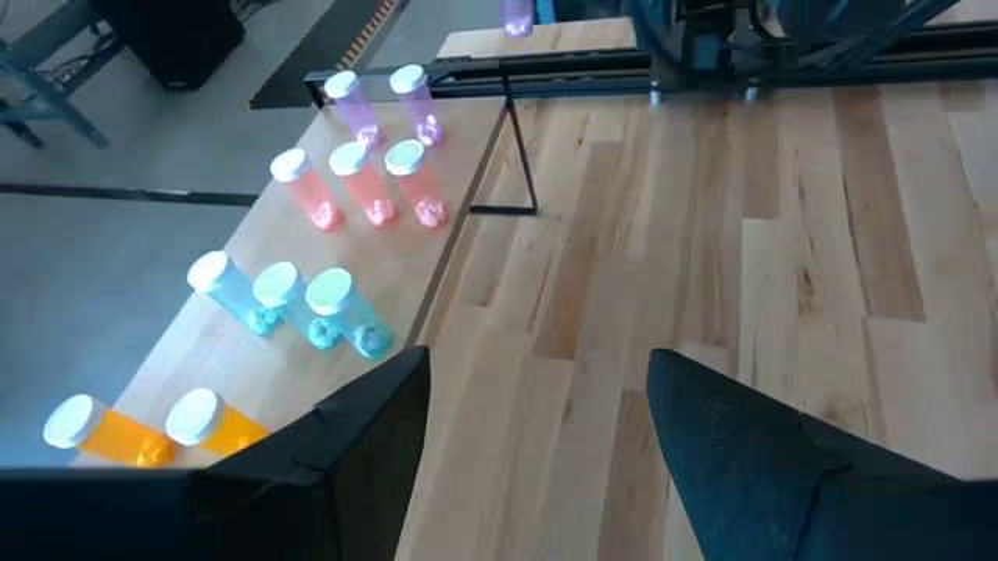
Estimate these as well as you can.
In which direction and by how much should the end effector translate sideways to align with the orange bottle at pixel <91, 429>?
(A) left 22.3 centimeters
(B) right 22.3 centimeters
A
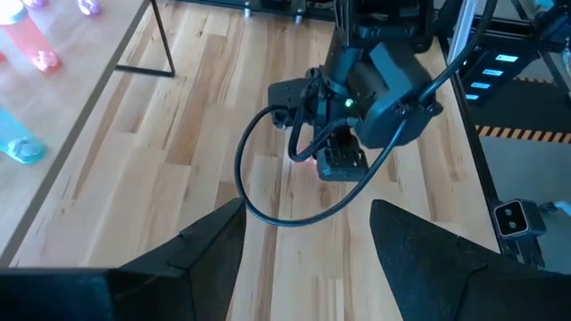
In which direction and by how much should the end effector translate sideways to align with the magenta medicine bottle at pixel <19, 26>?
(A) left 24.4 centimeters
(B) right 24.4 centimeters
A
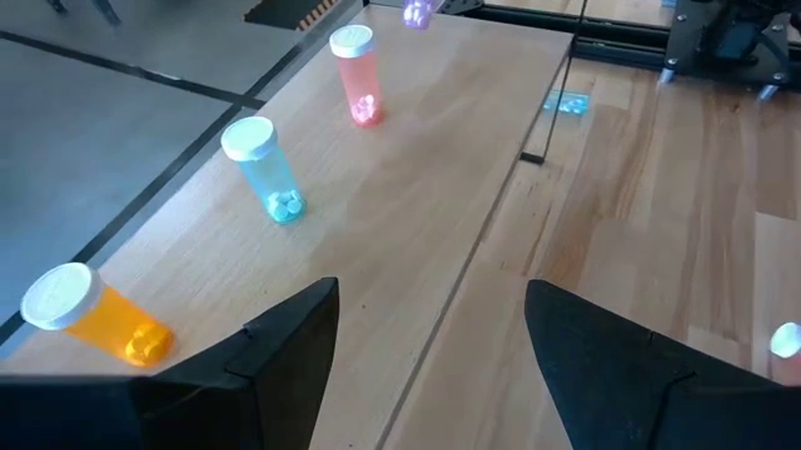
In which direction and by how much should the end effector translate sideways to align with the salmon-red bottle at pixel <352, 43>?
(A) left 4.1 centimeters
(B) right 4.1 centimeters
A
